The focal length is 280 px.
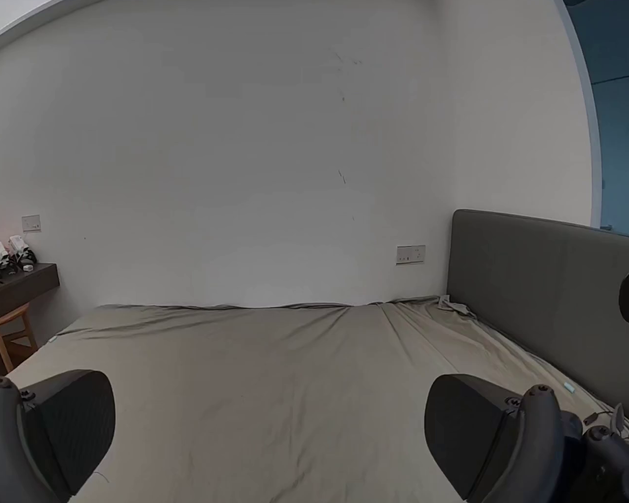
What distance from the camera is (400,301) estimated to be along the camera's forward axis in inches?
58.32

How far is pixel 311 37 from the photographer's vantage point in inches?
44.85

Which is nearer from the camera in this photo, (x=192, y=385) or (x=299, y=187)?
(x=192, y=385)

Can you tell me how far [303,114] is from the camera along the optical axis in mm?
1218

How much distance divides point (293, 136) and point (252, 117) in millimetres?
216

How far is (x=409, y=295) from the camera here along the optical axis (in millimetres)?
1508

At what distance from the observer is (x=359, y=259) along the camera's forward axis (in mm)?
1410

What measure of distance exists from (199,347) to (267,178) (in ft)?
2.624

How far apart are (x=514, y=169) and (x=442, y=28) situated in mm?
993

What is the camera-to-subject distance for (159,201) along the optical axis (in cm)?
117.5

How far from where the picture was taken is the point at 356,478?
0.471 metres

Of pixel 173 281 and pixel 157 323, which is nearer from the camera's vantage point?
pixel 157 323

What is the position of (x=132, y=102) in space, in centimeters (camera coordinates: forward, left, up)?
(104.1, 88.2, 74.9)

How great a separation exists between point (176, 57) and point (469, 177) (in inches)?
64.25

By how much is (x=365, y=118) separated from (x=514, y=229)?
2.815ft

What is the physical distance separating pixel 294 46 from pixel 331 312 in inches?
52.66

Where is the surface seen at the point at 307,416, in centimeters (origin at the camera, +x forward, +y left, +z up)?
(66.8, 0.5, -44.2)

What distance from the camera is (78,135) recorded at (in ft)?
3.308

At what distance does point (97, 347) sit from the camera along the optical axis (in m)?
0.831

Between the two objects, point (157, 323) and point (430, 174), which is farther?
point (430, 174)

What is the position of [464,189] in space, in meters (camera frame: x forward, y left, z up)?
(1.387, -0.834, 0.329)
